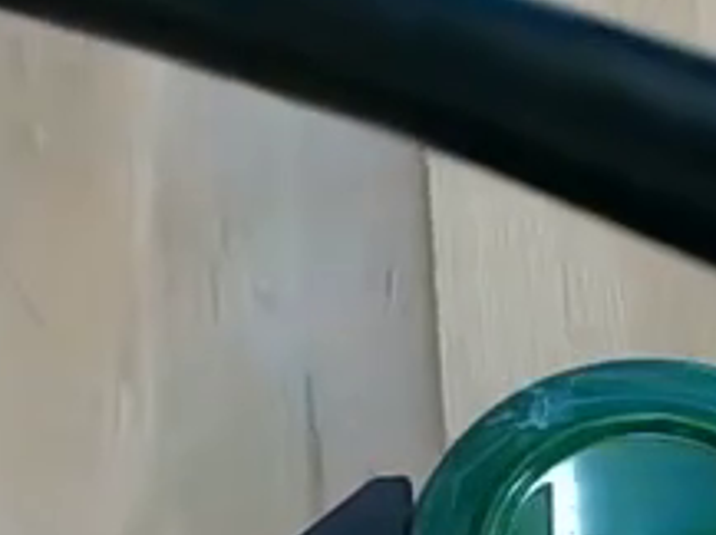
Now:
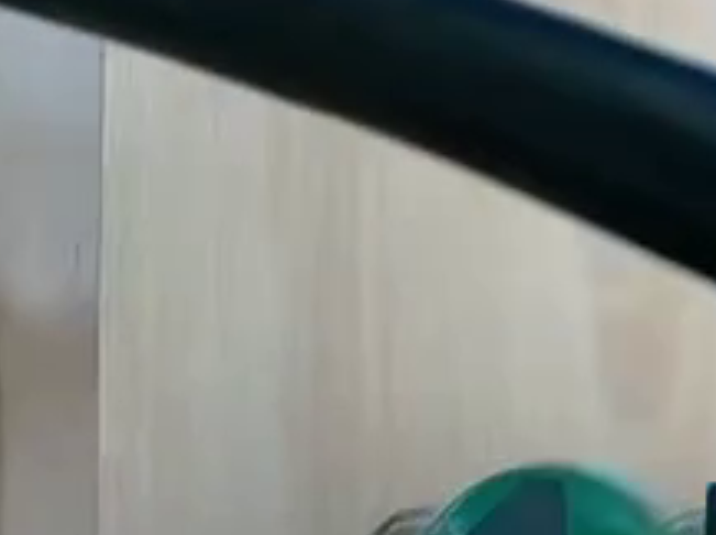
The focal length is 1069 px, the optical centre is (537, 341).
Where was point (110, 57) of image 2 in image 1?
hidden
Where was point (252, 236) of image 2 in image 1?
[592, 259]
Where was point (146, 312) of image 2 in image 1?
[484, 356]
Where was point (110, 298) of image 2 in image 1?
[443, 342]
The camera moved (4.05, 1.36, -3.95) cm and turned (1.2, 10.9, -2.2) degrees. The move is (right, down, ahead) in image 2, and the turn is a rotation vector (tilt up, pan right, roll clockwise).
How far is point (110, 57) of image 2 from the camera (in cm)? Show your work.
Match in image 1: hidden, so can't triangulate
Depth by eye ≈ 27.5 cm
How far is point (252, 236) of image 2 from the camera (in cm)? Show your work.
Match in image 1: (592, 259)
Lens distortion: small
With the camera's turn undone = (592, 259) rotated by (-1.2, -10.9, 2.2) degrees = (390, 279)
Parallax in x = 390 - 252 = 138 px
Pixels from centre = 390 - 537 = -147 px
Depth = (focal length * move right - pixels from centre * move ahead) / parallax = (1069 * 4.05 - (-147) * (-3.95)) / 138 = (4329.45 - 580.65) / 138 = 3748.8 / 138 = 27.2 cm
